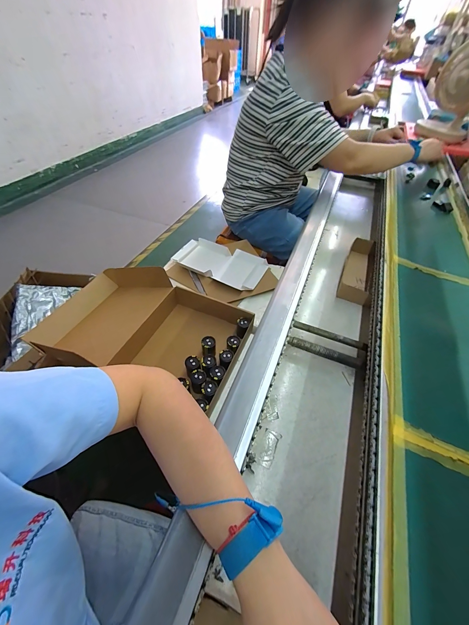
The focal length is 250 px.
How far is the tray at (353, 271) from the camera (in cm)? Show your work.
Opposite edges: (365, 239), (351, 302)
True size ≈ 17.2 cm
Size in pixels = √((365 - 351)² + (302 - 239)²) = 65 px
Depth = focal length × true size / size in pixels = 250 × 17.2 / 65 = 66.2 cm
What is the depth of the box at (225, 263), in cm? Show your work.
Opposite edges: (179, 249), (259, 282)
True size ≈ 29.1 cm
Size in pixels = √((259 - 179)² + (282 - 249)²) = 87 px
Depth = focal length × true size / size in pixels = 250 × 29.1 / 87 = 83.6 cm
